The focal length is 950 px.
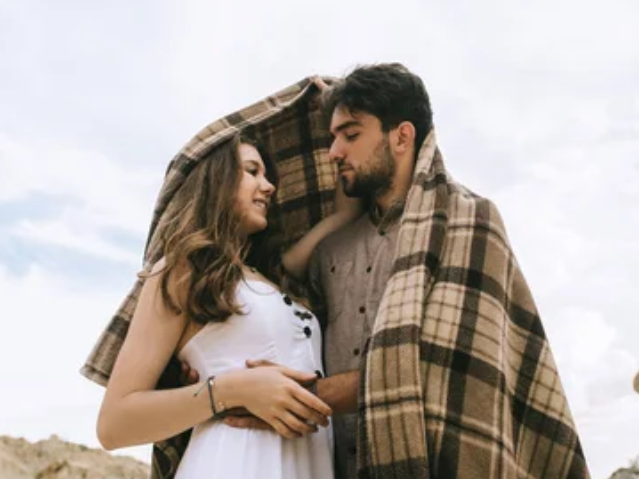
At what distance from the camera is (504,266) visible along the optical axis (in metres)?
2.88

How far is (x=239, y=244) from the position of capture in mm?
3145

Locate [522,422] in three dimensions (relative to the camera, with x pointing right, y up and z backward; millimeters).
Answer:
(609, -549, -2854)

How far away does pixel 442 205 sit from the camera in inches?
117

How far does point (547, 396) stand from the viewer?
9.37 feet

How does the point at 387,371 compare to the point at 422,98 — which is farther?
the point at 422,98

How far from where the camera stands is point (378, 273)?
3.17m

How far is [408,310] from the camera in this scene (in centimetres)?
271

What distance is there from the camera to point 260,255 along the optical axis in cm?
343

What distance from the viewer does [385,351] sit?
2.65 metres

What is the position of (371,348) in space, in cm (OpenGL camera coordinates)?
(15, -31, -268)

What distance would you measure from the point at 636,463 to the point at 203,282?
4038 mm

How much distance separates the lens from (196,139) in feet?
11.1

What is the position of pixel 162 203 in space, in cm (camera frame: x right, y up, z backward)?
(-56, 13, -342)

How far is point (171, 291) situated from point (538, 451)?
1.21 metres

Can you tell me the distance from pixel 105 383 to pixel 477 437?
1.22 m

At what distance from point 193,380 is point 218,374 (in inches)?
8.3

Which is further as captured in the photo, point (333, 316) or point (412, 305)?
point (333, 316)

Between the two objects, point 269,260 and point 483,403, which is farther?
point 269,260

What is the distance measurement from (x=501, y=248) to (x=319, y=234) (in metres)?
0.82

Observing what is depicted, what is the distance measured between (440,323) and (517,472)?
49cm
